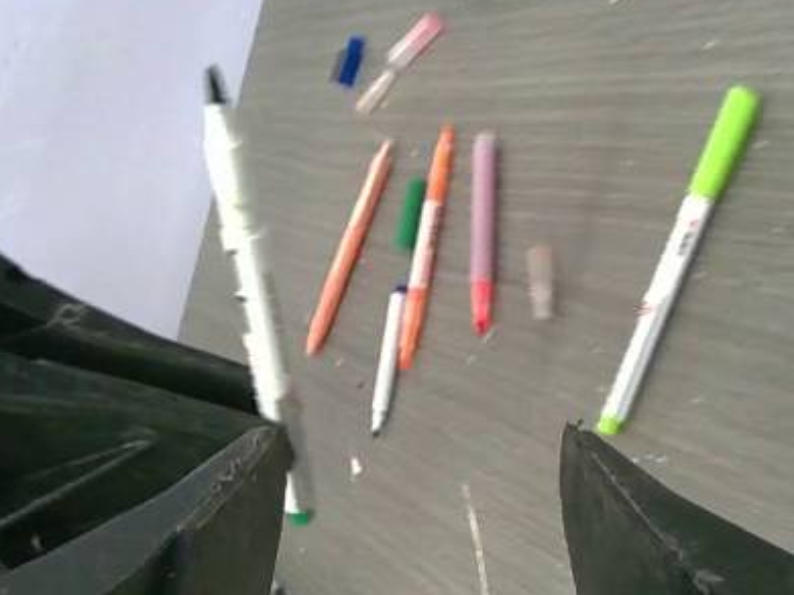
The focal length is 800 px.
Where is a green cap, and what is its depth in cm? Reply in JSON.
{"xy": [738, 111], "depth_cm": 29.4}
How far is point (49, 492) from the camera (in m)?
0.20
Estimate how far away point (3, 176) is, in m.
0.66
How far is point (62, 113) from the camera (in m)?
0.67
